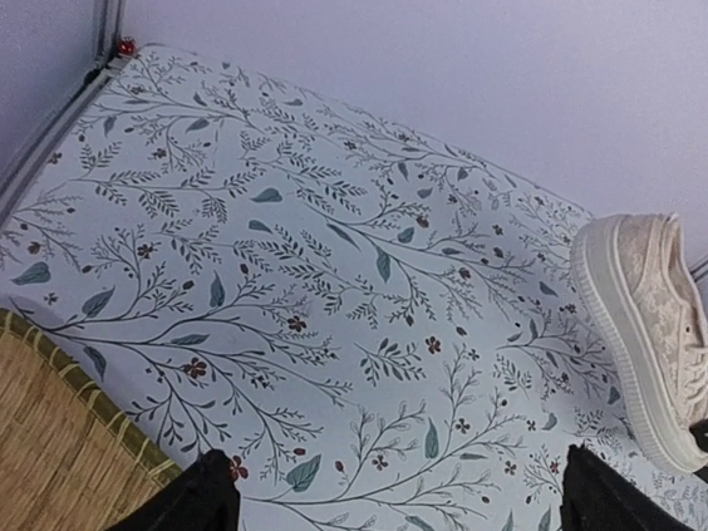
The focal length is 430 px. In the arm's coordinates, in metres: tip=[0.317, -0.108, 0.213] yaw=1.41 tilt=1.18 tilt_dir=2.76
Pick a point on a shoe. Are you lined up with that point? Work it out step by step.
Shoe: at (634, 284)
Spot straight below the gripper: (252, 513)
Gap right in the image ≈ 0.215 m
Gap up in the image ≈ 0.146 m
Image right, in the arm's axes = (cos(yaw), sin(yaw)) = (cos(1.41), sin(1.41)) = (0.160, 0.987)
Image up, in the arm's axes = (-sin(yaw), cos(yaw)) = (-0.987, 0.160)
Move = gap right × image right + gap up × image up = 0.215 × (0.160, 0.987) + 0.146 × (-0.987, 0.160) = (-0.110, 0.236) m
Goal = tip + move = (0.317, -0.108) + (-0.110, 0.236) = (0.207, 0.128) m
Length of the move = √((-0.110)² + 0.236²) = 0.260 m
Lined up (within 0.02 m)? 0.260 ≥ 0.02, so no
